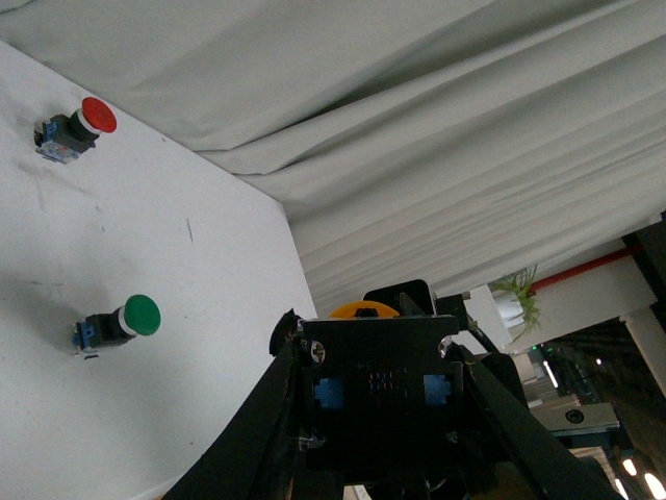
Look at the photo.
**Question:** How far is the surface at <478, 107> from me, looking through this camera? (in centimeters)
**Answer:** Around 71.1 centimeters.

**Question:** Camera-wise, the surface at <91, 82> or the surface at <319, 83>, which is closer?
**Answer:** The surface at <91, 82>, by the look of it.

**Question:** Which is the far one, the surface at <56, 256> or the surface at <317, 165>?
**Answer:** The surface at <317, 165> is deeper.

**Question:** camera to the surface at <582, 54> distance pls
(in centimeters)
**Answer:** Roughly 65.7 centimeters from the viewpoint.

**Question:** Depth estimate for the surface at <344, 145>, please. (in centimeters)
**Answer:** Depth: 75.8 centimeters.

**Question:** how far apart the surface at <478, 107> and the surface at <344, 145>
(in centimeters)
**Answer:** About 23.9 centimeters.

